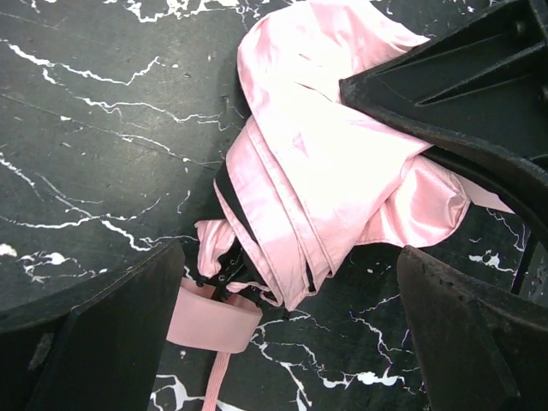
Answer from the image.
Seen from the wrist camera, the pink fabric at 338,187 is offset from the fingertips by 2.1 cm right.
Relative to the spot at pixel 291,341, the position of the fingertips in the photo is higher.
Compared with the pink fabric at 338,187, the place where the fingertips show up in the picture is lower.
